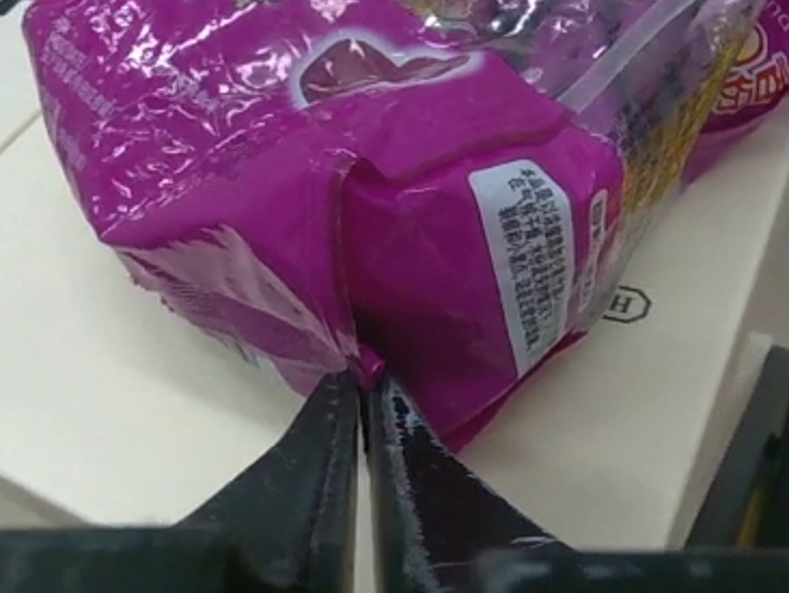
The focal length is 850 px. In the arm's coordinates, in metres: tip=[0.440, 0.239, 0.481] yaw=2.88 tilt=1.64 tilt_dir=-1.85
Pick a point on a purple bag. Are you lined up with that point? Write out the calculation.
Purple bag: pixel (380, 121)
Where the gripper would land if lowered straight down: (362, 389)
Error right in the image ≈ 0.014 m
Error up in the image ≈ 0.010 m
Image right, in the arm's axes = (cos(yaw), sin(yaw)) = (cos(2.88), sin(2.88)) = (-0.966, 0.259)
Image up, in the arm's axes = (-sin(yaw), cos(yaw)) = (-0.259, -0.966)
Move = error right × image right + error up × image up = 0.014 × (-0.966, 0.259) + 0.010 × (-0.259, -0.966) = (-0.016, -0.006) m
Goal = tip + move = (0.440, 0.239) + (-0.016, -0.006) = (0.424, 0.233) m
Length of the move = √((-0.016)² + (-0.006)²) = 0.017 m
Lined up (within 0.02 m)? 0.017 < 0.02, so yes
